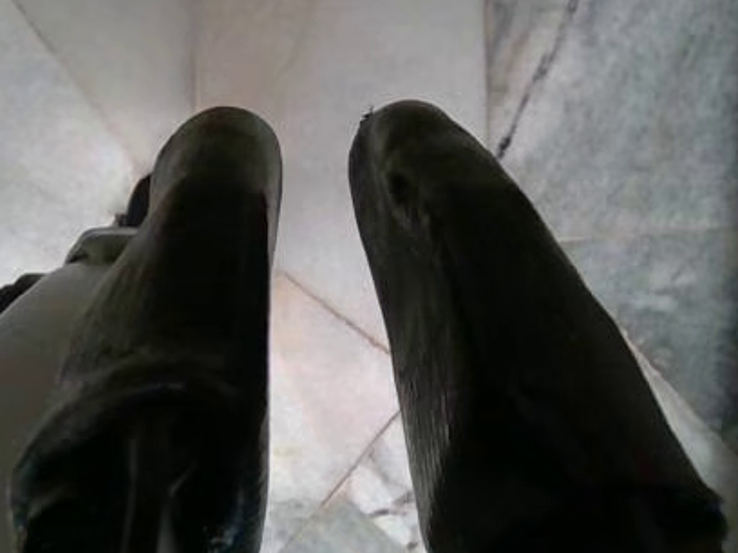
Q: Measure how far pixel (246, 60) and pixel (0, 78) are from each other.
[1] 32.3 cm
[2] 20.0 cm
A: 2
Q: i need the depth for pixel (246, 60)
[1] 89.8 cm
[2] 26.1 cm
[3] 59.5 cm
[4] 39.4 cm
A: 3
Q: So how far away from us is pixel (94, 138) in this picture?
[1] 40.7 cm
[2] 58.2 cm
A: 2
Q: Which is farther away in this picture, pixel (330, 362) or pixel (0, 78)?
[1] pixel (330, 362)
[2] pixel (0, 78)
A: 1
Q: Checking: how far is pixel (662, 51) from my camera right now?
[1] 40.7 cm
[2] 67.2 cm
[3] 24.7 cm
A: 2
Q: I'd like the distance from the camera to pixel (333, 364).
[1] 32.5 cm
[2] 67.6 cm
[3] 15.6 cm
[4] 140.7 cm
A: 2
